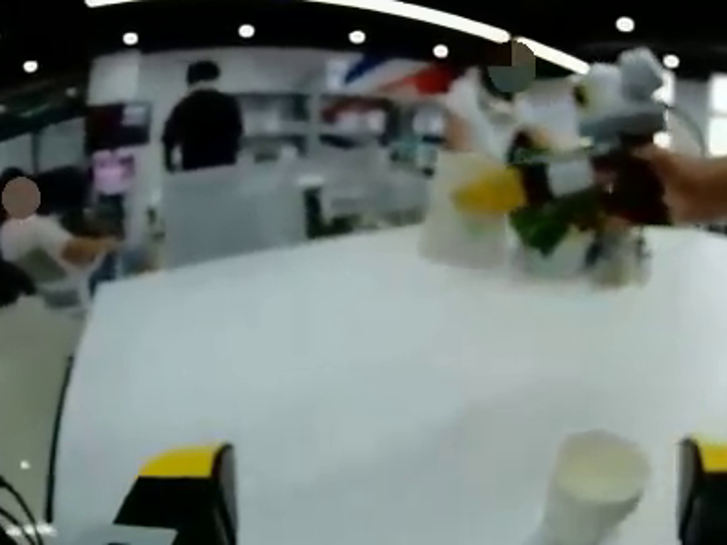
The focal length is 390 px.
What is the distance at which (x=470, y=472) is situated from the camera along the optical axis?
343mm

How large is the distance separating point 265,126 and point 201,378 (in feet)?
16.352

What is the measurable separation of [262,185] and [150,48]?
450.3 centimetres

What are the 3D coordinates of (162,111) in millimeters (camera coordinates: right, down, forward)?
(-2643, -1991, 4220)

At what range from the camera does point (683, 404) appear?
14.54 inches

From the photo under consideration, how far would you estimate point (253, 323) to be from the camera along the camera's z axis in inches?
27.36

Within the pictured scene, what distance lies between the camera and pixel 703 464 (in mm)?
63

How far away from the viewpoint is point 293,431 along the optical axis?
1.380 ft

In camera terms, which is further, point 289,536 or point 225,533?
point 289,536

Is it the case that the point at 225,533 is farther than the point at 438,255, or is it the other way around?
the point at 438,255

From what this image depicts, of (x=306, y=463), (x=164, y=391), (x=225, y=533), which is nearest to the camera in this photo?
(x=225, y=533)

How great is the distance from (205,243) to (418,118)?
5415 millimetres

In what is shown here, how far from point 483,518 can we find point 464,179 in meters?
0.289

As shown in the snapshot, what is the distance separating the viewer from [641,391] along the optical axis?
0.416 metres

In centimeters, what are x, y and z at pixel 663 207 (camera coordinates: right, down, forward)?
(24.2, -5.6, 24.9)

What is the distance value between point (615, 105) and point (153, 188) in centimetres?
322.9

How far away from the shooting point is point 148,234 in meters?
2.831

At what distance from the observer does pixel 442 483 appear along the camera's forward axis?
335 mm

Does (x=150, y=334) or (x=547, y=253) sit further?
(x=547, y=253)

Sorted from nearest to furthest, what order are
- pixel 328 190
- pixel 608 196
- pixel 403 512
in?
pixel 608 196
pixel 403 512
pixel 328 190

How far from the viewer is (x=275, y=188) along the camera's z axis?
1201mm

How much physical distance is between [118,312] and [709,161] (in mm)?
1004

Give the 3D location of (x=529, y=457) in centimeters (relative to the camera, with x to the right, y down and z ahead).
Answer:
(16.5, 19.5, 34.9)
